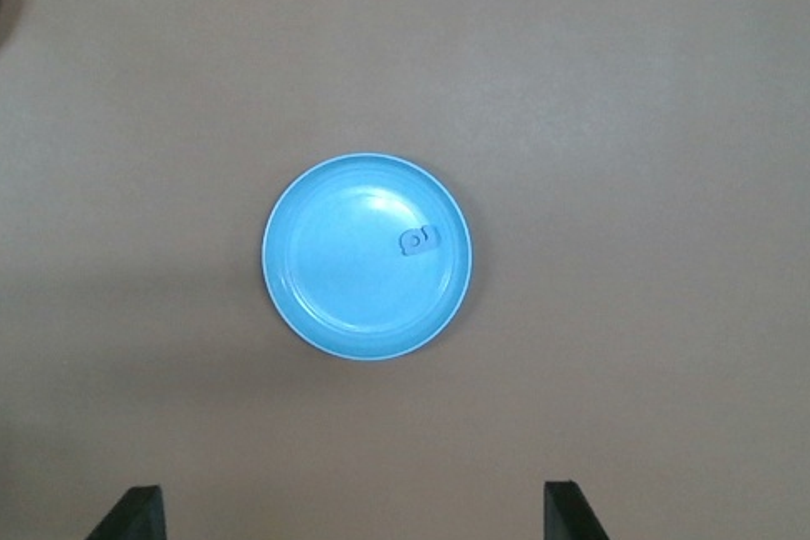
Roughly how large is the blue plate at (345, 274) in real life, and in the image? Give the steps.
Actual size ≈ 19.9 cm
Edges: (262, 257), (472, 257)
Size in the image = 472 − 262 = 210 px
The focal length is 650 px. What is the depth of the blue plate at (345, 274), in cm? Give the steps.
Distance = focal length × actual size ÷ size in the image = 650 × 19.9 ÷ 210 = 61.6 cm
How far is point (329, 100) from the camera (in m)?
0.615
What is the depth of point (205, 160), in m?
0.624
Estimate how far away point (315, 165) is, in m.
0.623
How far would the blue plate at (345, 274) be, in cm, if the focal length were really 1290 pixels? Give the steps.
Distance = focal length × actual size ÷ size in the image = 1290 × 19.9 ÷ 210 = 122.2 cm
